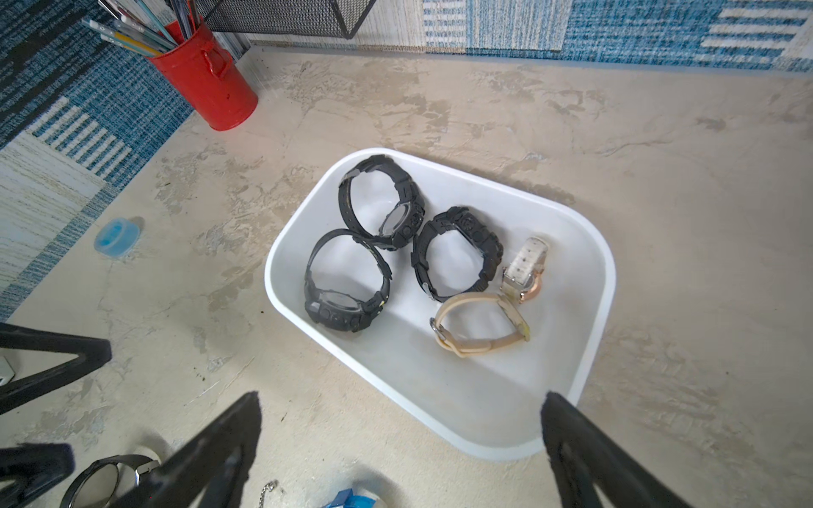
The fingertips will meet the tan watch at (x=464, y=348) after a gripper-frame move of 49 mm right, 80 mm down and 112 mm forward.
